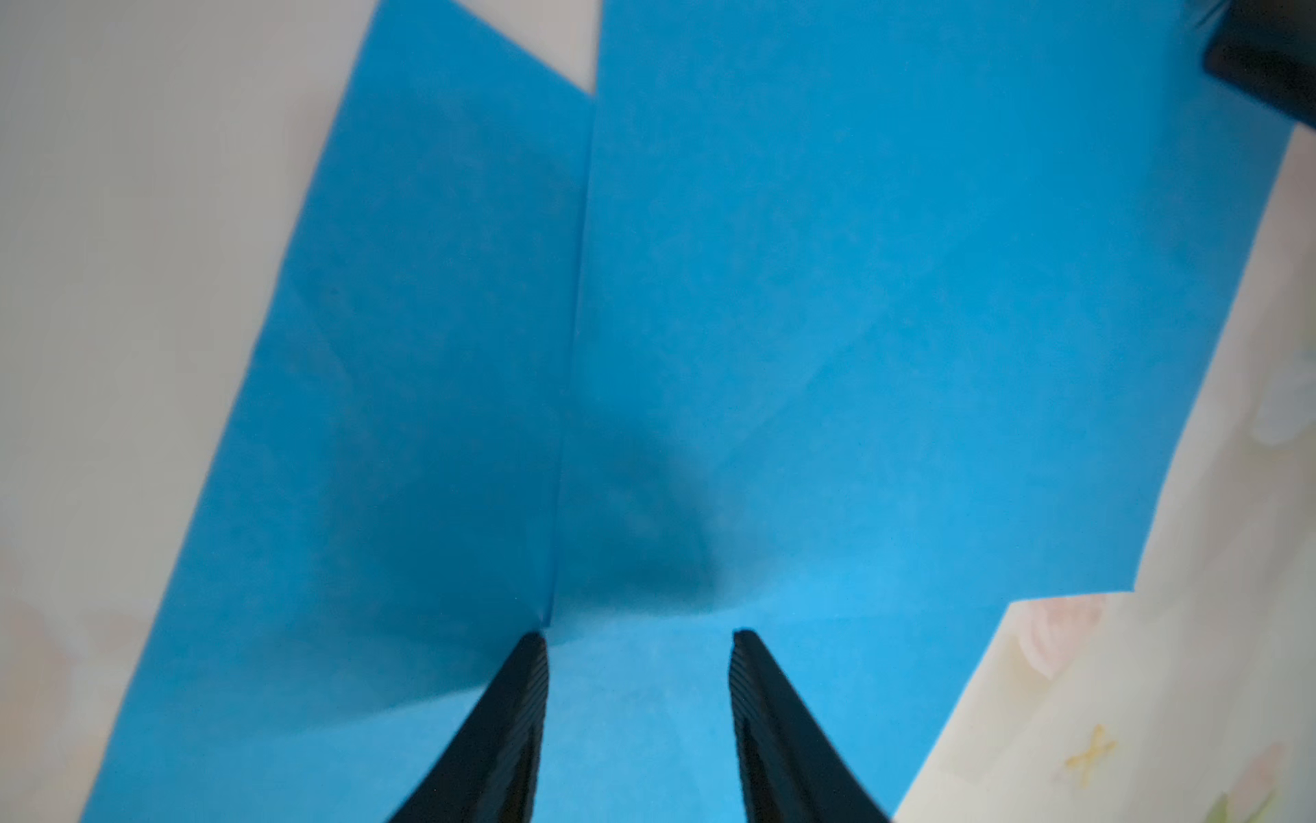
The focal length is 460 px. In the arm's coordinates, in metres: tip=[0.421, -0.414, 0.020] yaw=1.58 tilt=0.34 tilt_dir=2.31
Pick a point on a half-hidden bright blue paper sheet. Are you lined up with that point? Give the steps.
Half-hidden bright blue paper sheet: at (358, 587)
Spot straight below the gripper: (638, 639)
Offset right in the picture ≈ -0.052 m
Offset up in the picture ≈ 0.022 m
Picture right, in the arm's axes = (cos(yaw), sin(yaw)) = (cos(1.58), sin(1.58)) = (-0.009, 1.000)
Picture up, in the arm's axes = (-sin(yaw), cos(yaw)) = (-1.000, -0.009)
Move = offset right × picture right + offset up × picture up = -0.052 × (-0.009, 1.000) + 0.022 × (-1.000, -0.009) = (-0.022, -0.052) m
Target = tip + move = (0.421, -0.414) + (-0.022, -0.052) = (0.399, -0.466) m
Distance to move = √((-0.022)² + (-0.052)²) = 0.056 m
Lined up (within 0.02 m)? 0.056 ≥ 0.02, so no
